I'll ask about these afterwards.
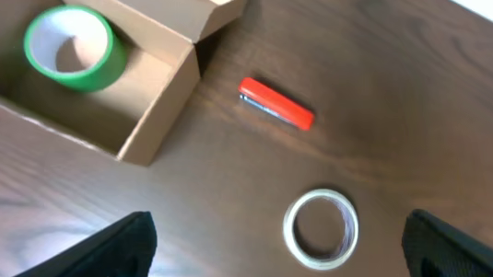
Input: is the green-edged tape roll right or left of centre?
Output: left
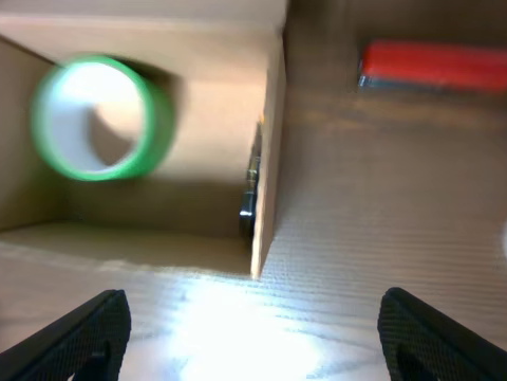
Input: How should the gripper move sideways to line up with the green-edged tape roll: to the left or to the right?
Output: left
